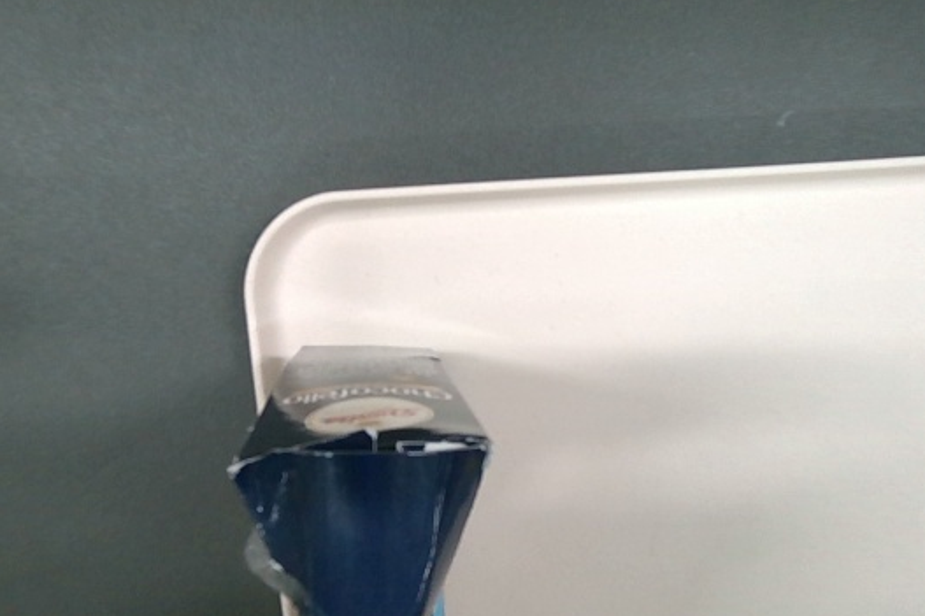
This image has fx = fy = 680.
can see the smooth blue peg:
No.
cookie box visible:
Yes.
